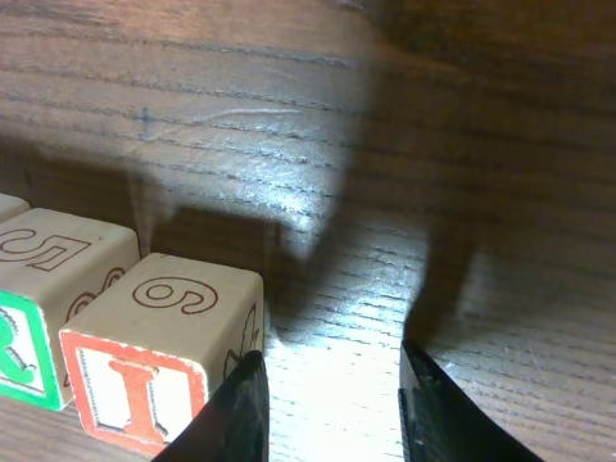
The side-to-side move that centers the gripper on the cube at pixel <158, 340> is 3 cm left.
